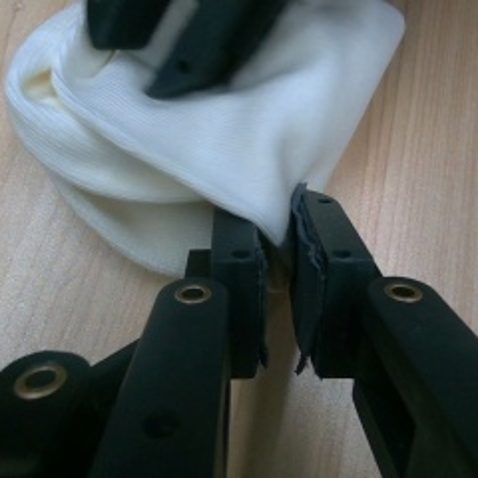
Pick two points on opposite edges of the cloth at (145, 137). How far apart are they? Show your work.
Actual span ≈ 7.3 cm
Opposite edges: (18, 137), (349, 137)
Span in pixels = 349 - 18 = 331 px
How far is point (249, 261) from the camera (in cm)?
7.0
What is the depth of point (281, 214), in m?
0.089
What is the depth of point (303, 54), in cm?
9.1
